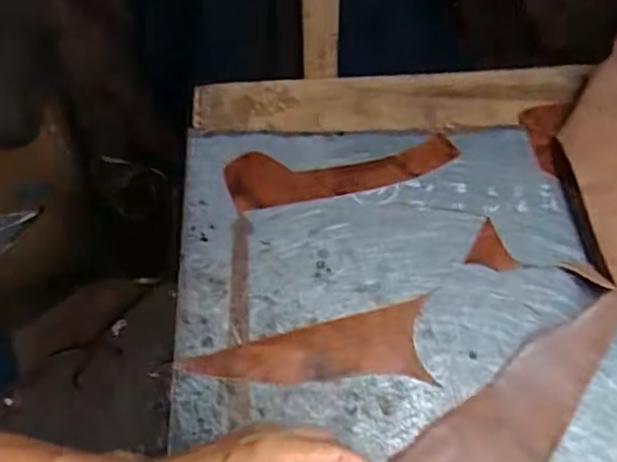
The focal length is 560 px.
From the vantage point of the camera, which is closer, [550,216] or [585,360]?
[585,360]

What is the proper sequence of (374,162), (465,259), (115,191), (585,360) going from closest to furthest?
1. (585,360)
2. (465,259)
3. (374,162)
4. (115,191)

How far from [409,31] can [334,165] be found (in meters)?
1.05

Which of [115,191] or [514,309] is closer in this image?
[514,309]

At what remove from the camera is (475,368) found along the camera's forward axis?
1.523 ft

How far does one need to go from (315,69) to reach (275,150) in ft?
0.40

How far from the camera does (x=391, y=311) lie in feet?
1.61

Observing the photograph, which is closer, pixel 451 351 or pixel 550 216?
pixel 451 351

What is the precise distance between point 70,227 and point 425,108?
3.350 feet

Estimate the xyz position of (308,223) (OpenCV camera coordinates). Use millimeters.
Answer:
(0, -7, 533)

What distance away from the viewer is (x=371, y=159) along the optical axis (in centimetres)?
57.0

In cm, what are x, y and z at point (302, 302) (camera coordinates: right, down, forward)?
(-0.6, 6.2, 49.0)

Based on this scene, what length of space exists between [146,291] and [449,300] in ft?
3.60

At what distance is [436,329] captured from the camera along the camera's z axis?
1.581ft

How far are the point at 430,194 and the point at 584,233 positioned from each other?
14.6 cm

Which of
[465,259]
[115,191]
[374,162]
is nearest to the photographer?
[465,259]

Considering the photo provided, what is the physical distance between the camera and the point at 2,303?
4.459 ft

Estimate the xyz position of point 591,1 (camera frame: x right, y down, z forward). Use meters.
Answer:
(0.718, -0.583, 1.431)

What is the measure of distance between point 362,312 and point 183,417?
0.17 meters

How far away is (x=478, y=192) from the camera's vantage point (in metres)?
0.55

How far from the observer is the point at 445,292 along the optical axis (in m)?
0.50

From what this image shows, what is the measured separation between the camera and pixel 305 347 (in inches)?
18.50

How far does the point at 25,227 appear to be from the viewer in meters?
1.31
